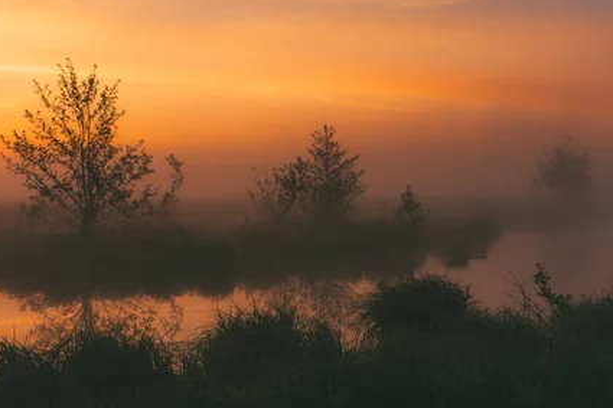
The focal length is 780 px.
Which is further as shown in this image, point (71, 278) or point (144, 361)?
point (71, 278)

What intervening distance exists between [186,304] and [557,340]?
19.4m

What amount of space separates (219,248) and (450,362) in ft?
94.6

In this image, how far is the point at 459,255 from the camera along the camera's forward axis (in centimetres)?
4336

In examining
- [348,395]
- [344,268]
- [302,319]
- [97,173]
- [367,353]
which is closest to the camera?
[348,395]

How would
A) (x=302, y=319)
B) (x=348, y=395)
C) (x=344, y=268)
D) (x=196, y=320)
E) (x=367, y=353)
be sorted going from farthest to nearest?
1. (x=344, y=268)
2. (x=196, y=320)
3. (x=302, y=319)
4. (x=367, y=353)
5. (x=348, y=395)

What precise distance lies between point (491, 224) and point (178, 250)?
3456 centimetres

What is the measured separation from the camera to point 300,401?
29.2ft

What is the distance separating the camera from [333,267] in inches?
1544

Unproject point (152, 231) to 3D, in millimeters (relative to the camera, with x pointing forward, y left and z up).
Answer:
(37378, 7284, -1291)

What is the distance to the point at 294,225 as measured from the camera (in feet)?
141

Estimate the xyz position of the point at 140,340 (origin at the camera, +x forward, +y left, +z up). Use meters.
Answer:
(11.88, 2.47, -2.05)

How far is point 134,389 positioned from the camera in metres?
11.1

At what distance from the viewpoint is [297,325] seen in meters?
13.1

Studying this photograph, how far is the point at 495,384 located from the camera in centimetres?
899

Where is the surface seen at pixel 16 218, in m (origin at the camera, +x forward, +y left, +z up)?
(46.28, 16.86, -0.83)

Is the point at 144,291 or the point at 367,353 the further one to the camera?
the point at 144,291

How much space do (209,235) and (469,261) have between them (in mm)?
14887

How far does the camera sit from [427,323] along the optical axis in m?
14.0

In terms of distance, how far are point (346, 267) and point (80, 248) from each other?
12790mm

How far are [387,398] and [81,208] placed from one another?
2576cm

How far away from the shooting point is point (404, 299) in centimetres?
1422

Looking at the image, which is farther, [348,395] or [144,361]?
[144,361]
